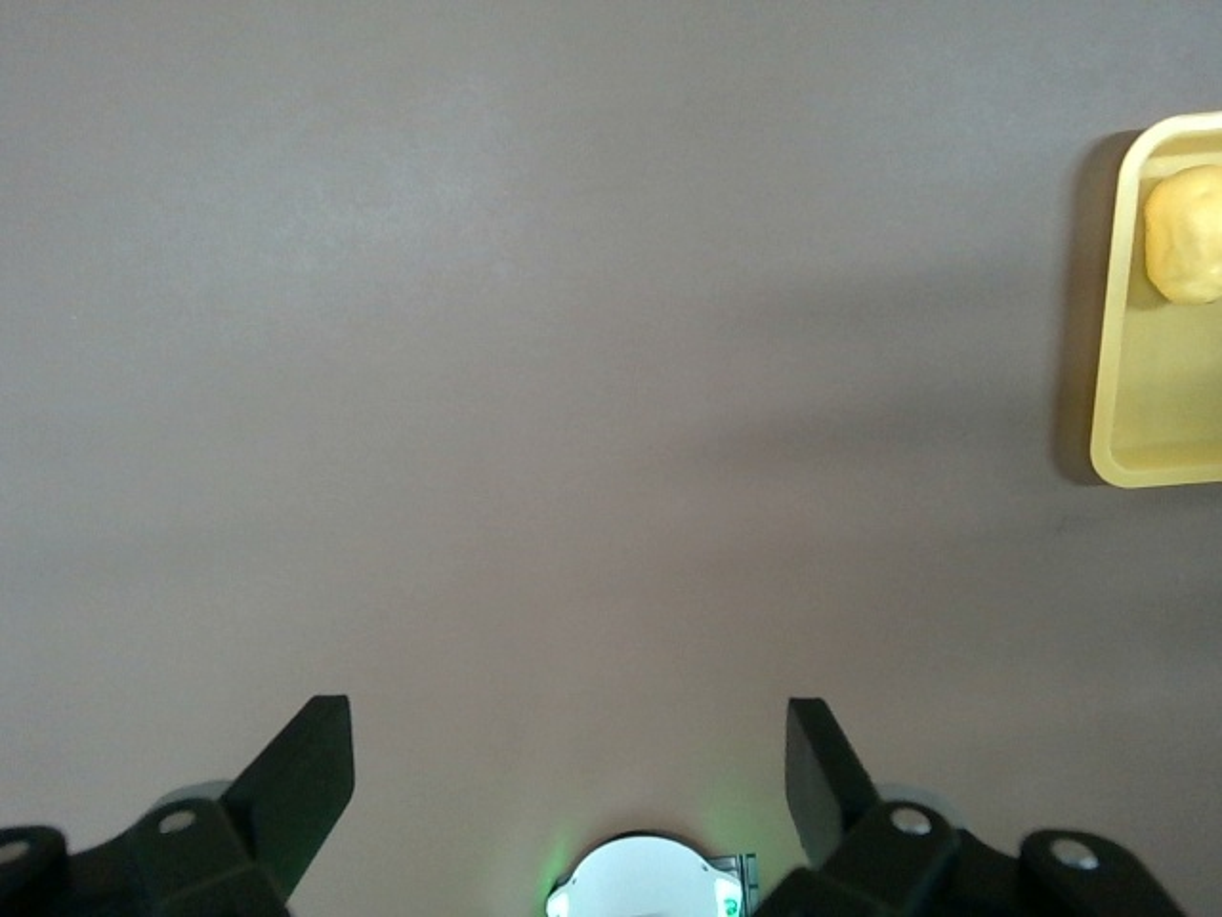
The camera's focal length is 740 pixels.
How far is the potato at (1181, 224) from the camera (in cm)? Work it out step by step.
Real size ≈ 8.7 cm
Edges: (1181, 172), (1181, 302)
Size in pixels = 302 − 172 = 130 px
Distance from the camera = focal length × real size ÷ size in pixels = 740 × 8.7 ÷ 130 = 49.5 cm
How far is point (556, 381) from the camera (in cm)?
57.1
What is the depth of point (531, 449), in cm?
58.6
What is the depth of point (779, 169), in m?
0.525
